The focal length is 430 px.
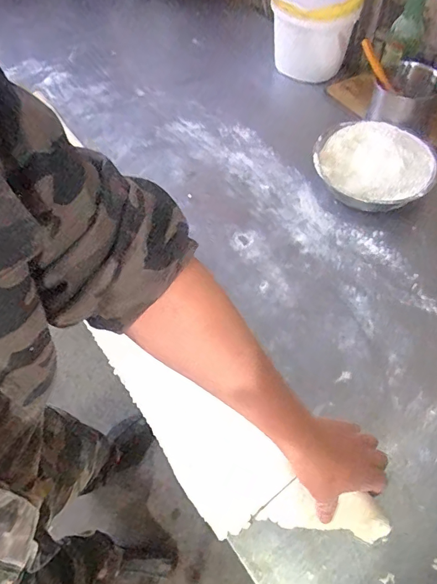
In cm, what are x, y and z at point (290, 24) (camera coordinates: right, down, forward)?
(15.4, -56.1, 91.8)

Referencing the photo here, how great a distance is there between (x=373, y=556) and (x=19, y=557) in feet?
1.30

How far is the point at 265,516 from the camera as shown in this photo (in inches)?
19.37

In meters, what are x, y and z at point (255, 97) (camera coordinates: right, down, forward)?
(0.100, -0.503, 1.131)

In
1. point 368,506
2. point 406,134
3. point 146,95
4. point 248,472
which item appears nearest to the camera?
point 368,506

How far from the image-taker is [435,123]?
82.3 cm

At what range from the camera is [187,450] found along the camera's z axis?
1.748 ft

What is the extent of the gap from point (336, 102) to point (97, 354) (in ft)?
3.67

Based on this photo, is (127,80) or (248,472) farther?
(127,80)

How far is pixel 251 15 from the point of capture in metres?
1.21

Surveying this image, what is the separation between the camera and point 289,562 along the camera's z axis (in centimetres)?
47.6

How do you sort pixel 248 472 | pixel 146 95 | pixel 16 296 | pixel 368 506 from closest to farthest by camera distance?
pixel 16 296, pixel 368 506, pixel 248 472, pixel 146 95

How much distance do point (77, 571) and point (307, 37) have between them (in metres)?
1.28

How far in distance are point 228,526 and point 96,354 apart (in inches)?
45.34

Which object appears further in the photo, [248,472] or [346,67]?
[346,67]

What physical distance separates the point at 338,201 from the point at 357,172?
0.07m

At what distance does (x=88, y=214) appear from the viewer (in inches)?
11.73

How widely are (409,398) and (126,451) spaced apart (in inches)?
41.82

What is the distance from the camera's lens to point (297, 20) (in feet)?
2.98

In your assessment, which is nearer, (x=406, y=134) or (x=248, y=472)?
(x=248, y=472)

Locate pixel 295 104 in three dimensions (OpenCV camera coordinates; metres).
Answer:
(0.191, -0.455, 1.055)

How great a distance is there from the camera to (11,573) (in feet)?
0.85

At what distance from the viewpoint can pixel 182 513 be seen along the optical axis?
1.37 metres
